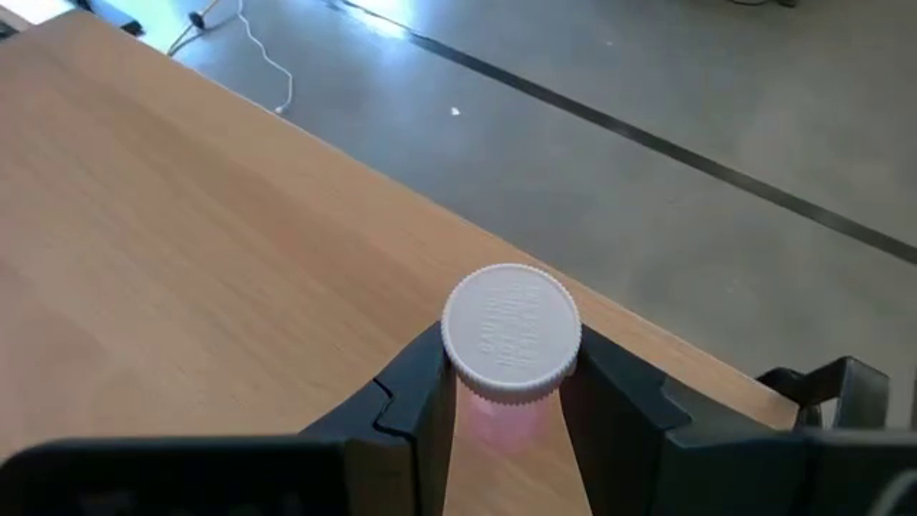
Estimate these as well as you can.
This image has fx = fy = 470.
depth at the shelf board (mm): 177
the white cap width (real) (mm): 25
